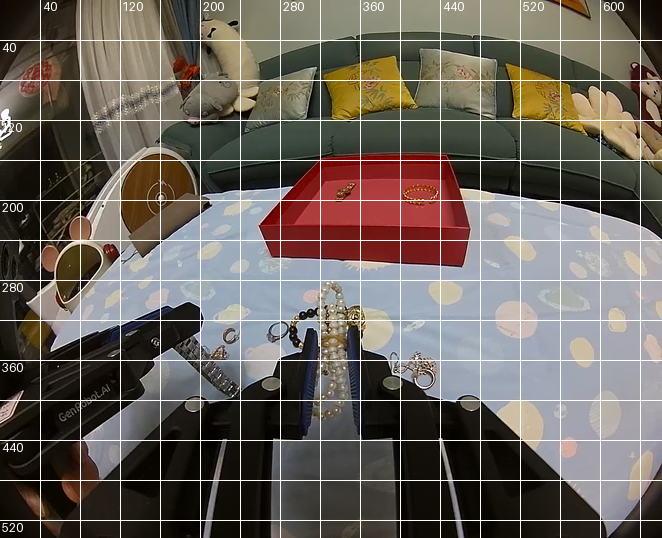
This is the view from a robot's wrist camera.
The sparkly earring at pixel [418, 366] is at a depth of 182 millimetres.
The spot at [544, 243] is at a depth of 243 millimetres.
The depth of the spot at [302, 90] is 1119 millimetres.
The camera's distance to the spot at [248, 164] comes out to 1034 millimetres.
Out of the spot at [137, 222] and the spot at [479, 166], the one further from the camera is the spot at [137, 222].
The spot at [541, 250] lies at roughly 237 millimetres from the camera.
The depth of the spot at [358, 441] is 148 millimetres.
